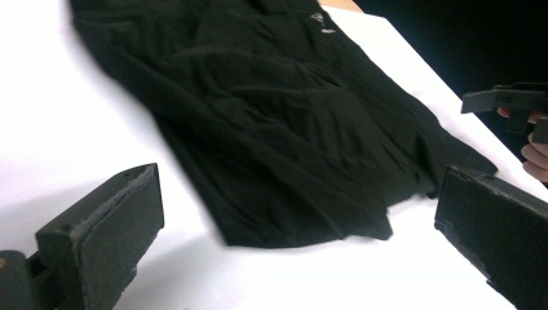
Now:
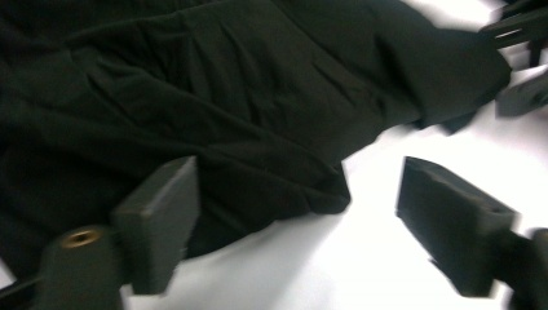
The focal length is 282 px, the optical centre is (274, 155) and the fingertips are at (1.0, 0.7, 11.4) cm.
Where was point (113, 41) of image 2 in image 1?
[257, 99]
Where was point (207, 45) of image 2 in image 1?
[320, 117]
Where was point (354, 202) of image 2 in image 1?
[395, 235]
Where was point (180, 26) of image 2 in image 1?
[305, 101]
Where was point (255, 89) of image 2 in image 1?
[345, 150]
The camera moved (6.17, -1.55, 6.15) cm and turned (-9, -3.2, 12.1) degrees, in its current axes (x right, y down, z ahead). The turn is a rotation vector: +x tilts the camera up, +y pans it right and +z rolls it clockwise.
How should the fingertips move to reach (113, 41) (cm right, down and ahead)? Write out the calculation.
Match in image 1: (257, 99)
Lens distortion: small
With the camera's turn undone = (257, 99) rotated by (9, 3.2, -12.1) degrees = (256, 55)
Parallax in x = 256 - 113 = 143 px
Pixels from centre = 256 - 274 = -18 px
Depth = (focal length * move right - pixels from centre * move ahead) / parallax = (282 * 6.17 - (-18) * 6.15) / 143 = (1739.94 - (-110.7)) / 143 = 1850.64 / 143 = 12.9 cm
Right of the camera: about -7.5 cm
Down from the camera: about -5.3 cm
Offset = (right, down, depth) - fingertips = (-7.5, -5.3, 12.9) - (1.0, 0.7, 11.4) = (-8.5, -6.0, 1.5) cm
Between the fingers? no
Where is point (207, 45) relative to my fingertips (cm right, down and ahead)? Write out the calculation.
Match in image 1: (320, 117)
Lens distortion: small
With the camera's turn undone = (320, 117) rotated by (9, 3.2, -12.1) degrees = (324, 59)
Parallax in x = 324 - 207 = 117 px
Pixels from centre = 324 - 274 = 50 px
Depth = (focal length * move right - pixels from centre * move ahead) / parallax = (282 * 6.17 - 50 * 6.15) / 117 = (1739.94 - 307.5) / 117 = 1432.44 / 117 = 12.2 cm
Right of the camera = (x - centre x) * depth / focal length = (207 - 274) * 12.2 / 282 = -2.9 cm
Down from the camera = (y - centre y) * depth / focal length = (45 - 155) * 12.2 / 282 = -4.8 cm
Offset = (right, down, depth) - fingertips = (-2.9, -4.8, 12.2) - (1.0, 0.7, 11.4) = (-3.9, -5.5, 0.8) cm
Between the fingers? no
